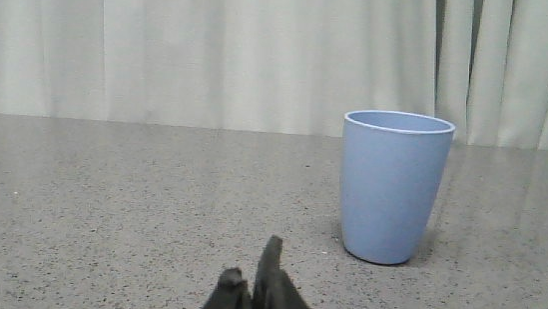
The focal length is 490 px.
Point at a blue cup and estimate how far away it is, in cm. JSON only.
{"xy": [393, 185], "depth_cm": 34.0}
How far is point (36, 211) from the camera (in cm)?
42.3
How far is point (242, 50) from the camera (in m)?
0.746
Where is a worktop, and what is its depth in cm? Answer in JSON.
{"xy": [89, 236], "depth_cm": 38.4}
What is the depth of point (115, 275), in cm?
33.0
